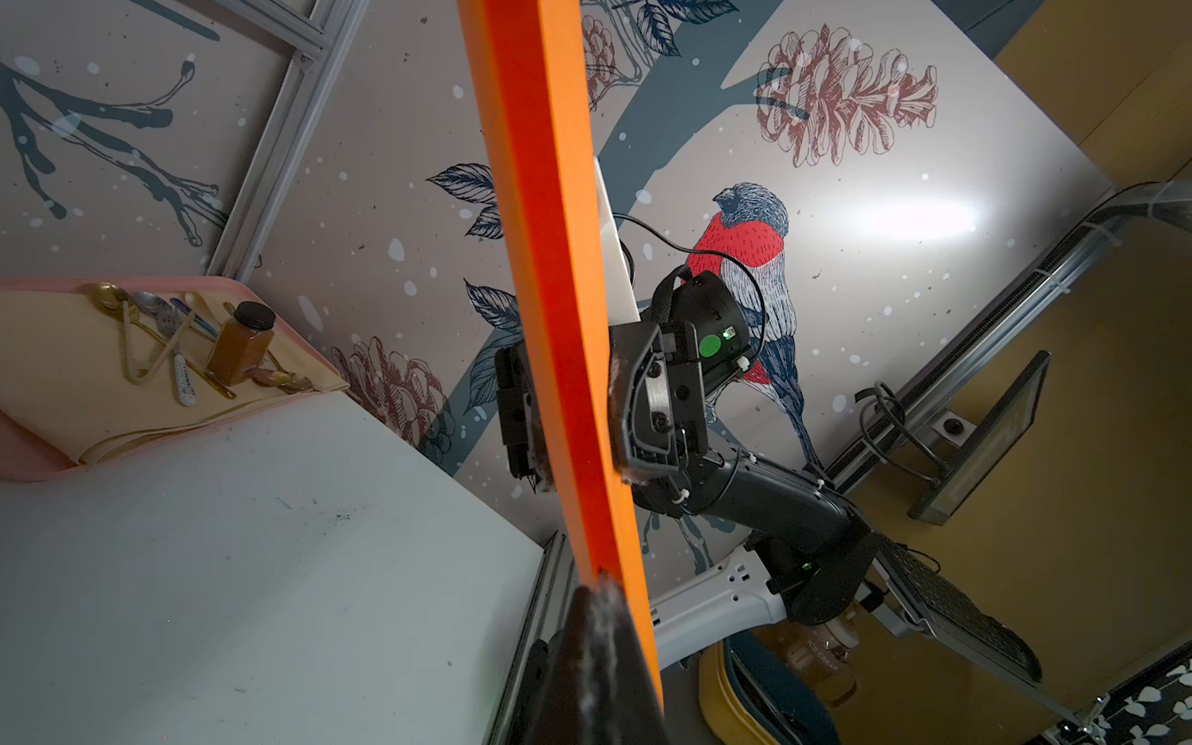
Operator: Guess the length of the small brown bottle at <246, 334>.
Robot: roughly 117 mm
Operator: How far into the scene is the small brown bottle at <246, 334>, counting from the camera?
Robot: roughly 550 mm
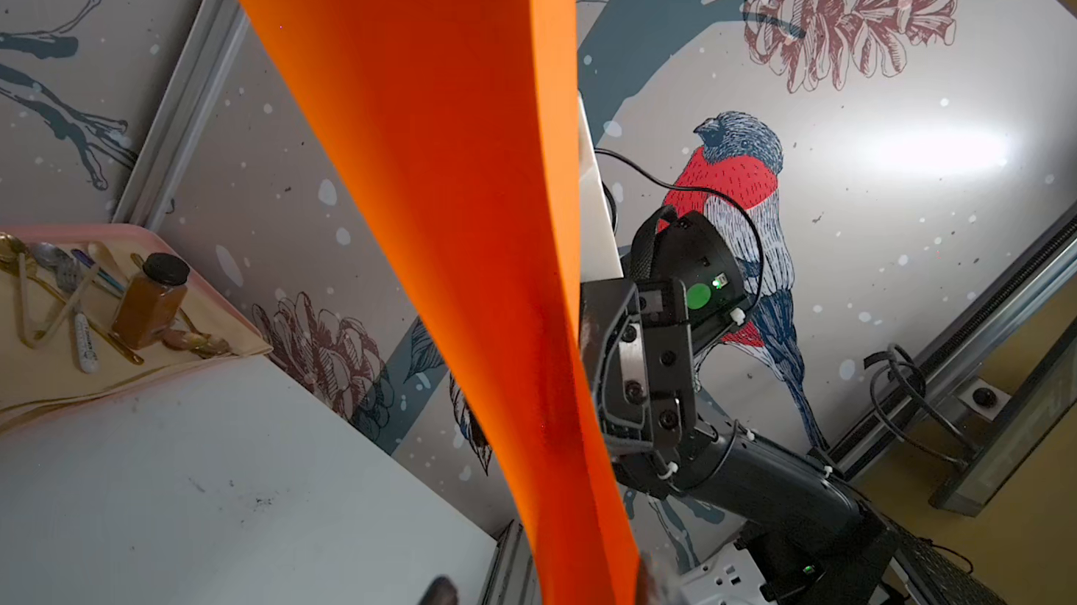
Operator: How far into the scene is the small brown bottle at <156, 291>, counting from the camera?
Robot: roughly 570 mm
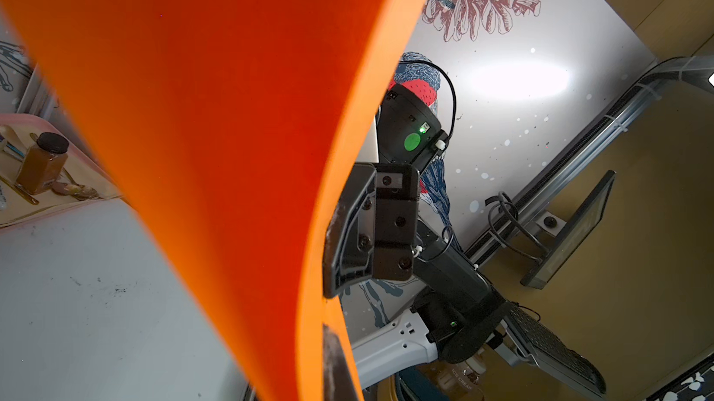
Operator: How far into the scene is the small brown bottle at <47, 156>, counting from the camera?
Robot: roughly 516 mm
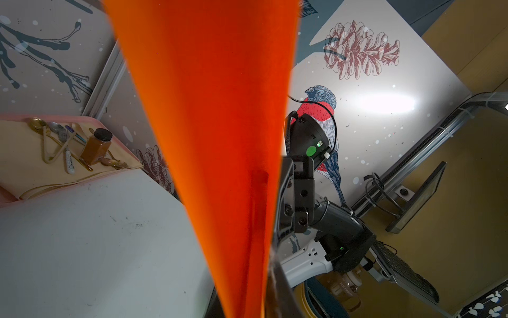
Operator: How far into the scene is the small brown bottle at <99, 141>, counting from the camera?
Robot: roughly 530 mm
